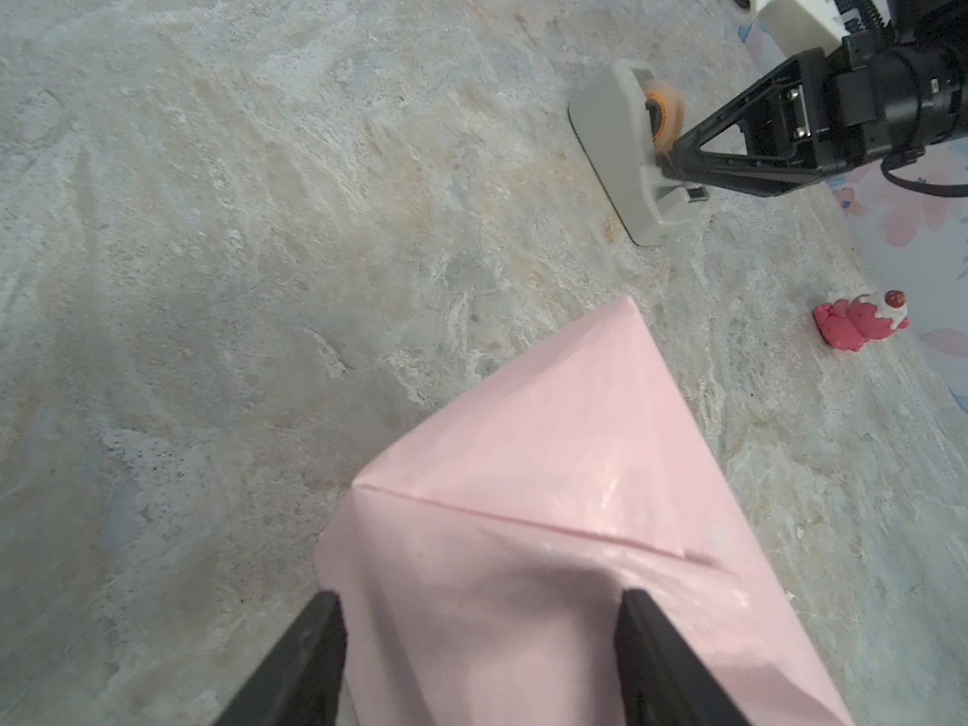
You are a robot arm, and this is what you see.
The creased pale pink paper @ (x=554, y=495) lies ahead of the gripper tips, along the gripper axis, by 15 mm.
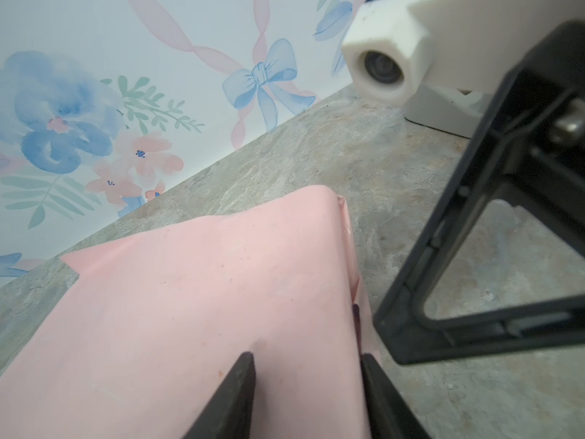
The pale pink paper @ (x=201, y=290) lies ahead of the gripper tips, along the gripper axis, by 41 mm.
